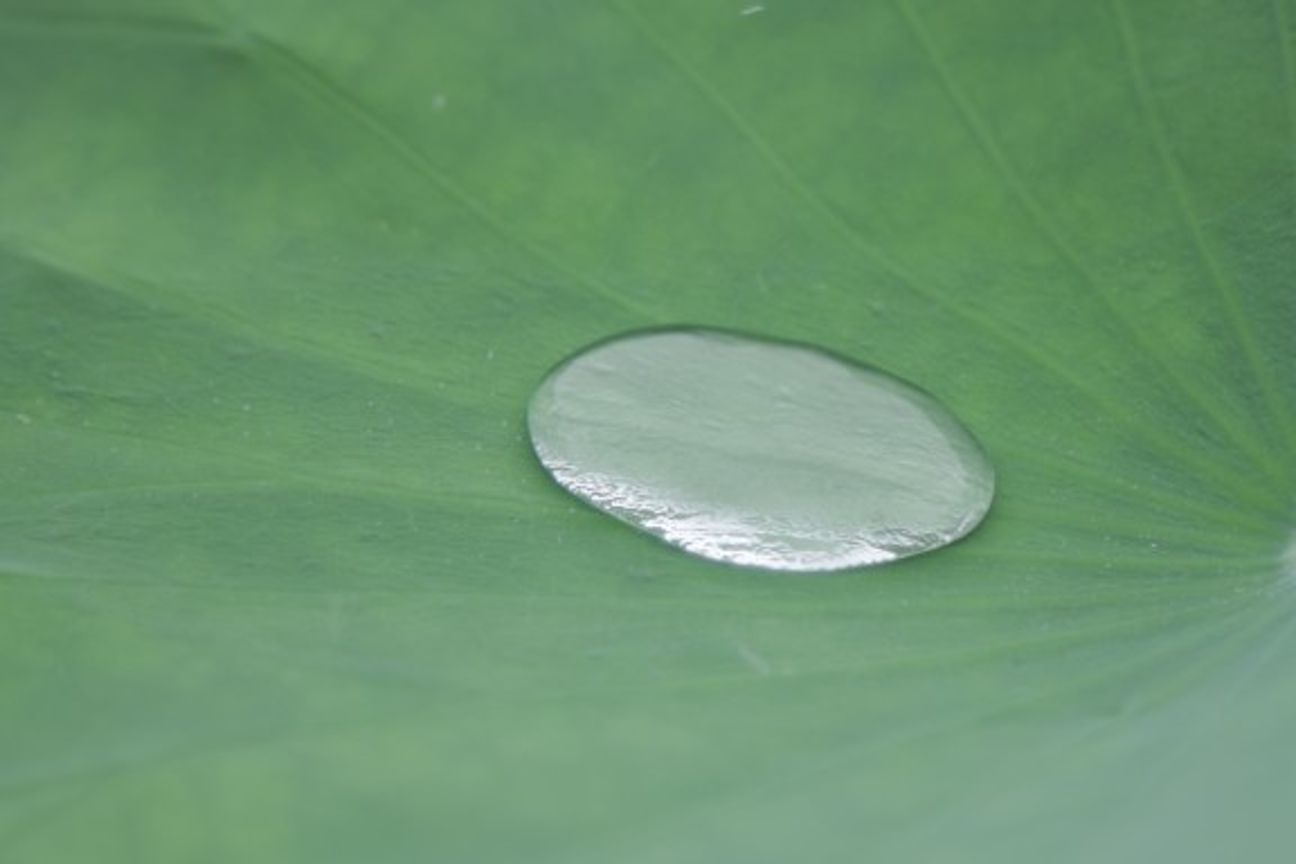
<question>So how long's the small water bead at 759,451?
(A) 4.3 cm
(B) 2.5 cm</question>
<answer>A</answer>
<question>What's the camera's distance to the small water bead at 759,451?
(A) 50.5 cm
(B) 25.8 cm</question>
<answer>B</answer>
